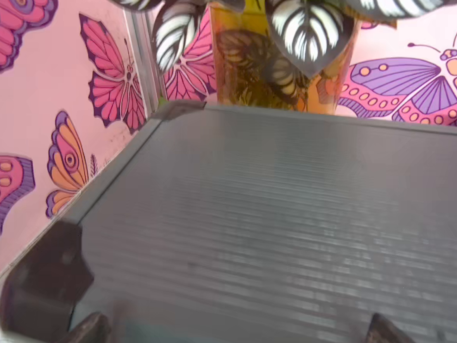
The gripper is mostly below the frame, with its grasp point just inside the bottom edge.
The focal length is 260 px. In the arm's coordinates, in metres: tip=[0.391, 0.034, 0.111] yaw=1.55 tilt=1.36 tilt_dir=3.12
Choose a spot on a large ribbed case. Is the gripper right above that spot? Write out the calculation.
Large ribbed case: at (320, 234)
Where the gripper would land: (237, 340)
Gap right in the picture ~ 0.045 m
Gap up in the picture ~ 0.050 m
Picture right, in the arm's axes = (cos(yaw), sin(yaw)) = (cos(1.55), sin(1.55)) = (0.021, 1.000)
Picture up, in the arm's axes = (-sin(yaw), cos(yaw)) = (-1.000, 0.021)
Move = gap right * picture right + gap up * picture up = 0.045 * (0.021, 1.000) + 0.050 * (-1.000, 0.021) = (-0.049, 0.046) m
Goal = tip + move = (0.391, 0.034) + (-0.049, 0.046) = (0.342, 0.080) m
Distance to move = sqrt((-0.049)**2 + 0.046**2) = 0.067 m
Lined up (within 0.02 m)? 0.067 >= 0.02, so no
